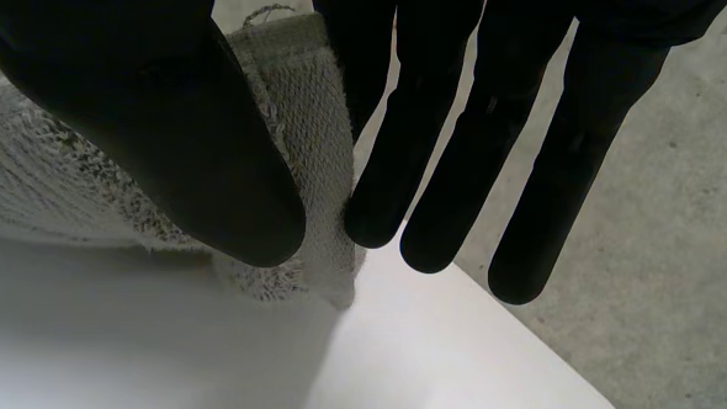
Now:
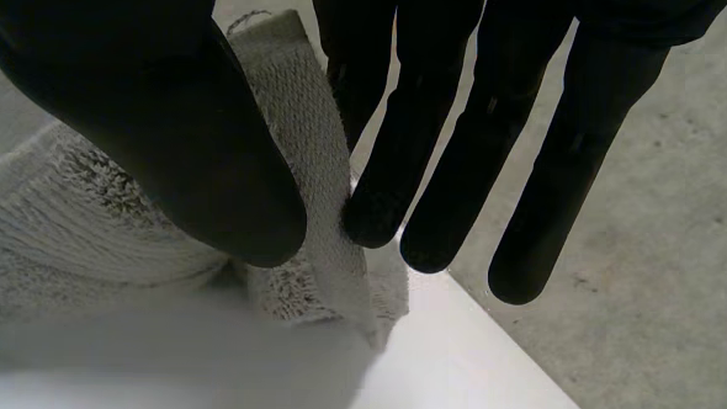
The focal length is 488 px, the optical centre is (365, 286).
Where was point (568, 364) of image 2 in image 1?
[536, 304]
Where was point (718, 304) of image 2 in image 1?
[677, 231]
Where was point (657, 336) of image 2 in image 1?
[620, 269]
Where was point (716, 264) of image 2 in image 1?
[672, 190]
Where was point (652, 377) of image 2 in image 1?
[617, 310]
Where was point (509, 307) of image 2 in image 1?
[474, 253]
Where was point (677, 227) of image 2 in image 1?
[632, 156]
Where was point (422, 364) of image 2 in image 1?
[383, 307]
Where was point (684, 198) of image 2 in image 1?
[638, 126]
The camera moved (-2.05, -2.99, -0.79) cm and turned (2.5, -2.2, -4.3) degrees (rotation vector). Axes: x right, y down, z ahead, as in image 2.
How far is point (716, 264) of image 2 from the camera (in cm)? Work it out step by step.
Same point in image 1: (672, 190)
Lens distortion: small
Without the rotation = (672, 190) rotated by (-2.5, 2.2, 4.3) degrees = (702, 234)
Disparity in y = 234 - 264 = -30 px
Pixels from centre = 234 - 286 = -52 px
Depth = (focal length * move down - pixels from centre * move ahead) / disparity = (488 * (-2.99) - (-52) * (-0.79)) / (-30) = (-1459.12 - 41.08) / (-30) = -1500.2 / (-30) = 50.0 cm
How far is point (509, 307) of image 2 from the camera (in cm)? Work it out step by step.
Same point in image 1: (474, 253)
Lens distortion: small
Without the rotation = (474, 253) rotated by (-2.5, 2.2, 4.3) degrees = (495, 283)
Disparity in y = 283 - 307 = -24 px
Pixels from centre = 283 - 286 = -3 px
Depth = (focal length * move down - pixels from centre * move ahead) / disparity = (488 * (-2.99) - (-3) * (-0.79)) / (-24) = (-1459.12 - 2.37) / (-24) = -1461.49 / (-24) = 60.9 cm
